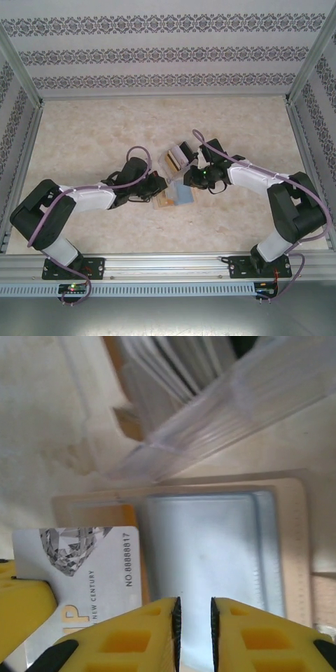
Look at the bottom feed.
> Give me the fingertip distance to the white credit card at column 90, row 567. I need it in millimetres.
My estimate: 56mm.
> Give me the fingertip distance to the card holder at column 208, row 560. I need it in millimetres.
My estimate: 49mm.
